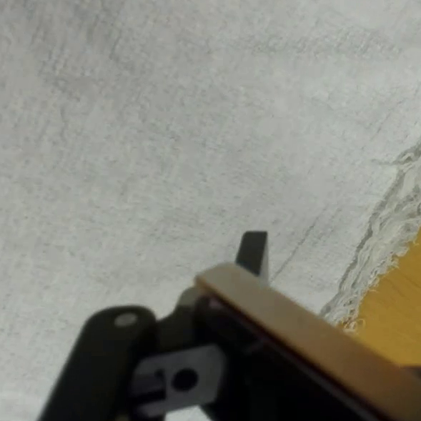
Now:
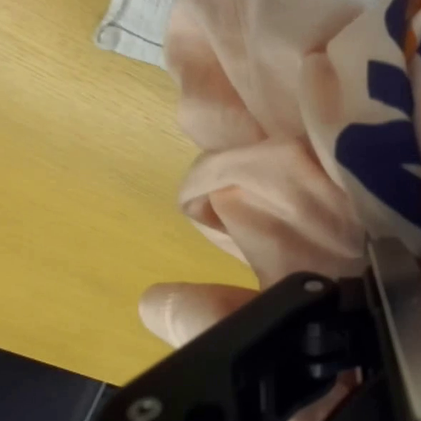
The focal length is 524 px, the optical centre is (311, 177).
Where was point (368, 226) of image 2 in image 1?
moved
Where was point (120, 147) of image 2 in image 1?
out of view
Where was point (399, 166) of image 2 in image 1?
out of view
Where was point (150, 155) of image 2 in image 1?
out of view
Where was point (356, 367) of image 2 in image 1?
on the gripper
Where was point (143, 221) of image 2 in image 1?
out of view
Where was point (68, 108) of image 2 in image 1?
out of view
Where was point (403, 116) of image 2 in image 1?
out of view
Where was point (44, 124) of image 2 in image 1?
out of view
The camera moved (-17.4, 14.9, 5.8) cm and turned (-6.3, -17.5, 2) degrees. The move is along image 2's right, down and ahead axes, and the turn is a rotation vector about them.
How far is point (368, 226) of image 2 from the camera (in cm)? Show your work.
In image 1: it moved, so can't triangulate
Estimated depth ≈ 14.2 cm
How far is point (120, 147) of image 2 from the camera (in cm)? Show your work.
In image 1: out of view, so can't triangulate
Estimated depth ≈ 36.6 cm
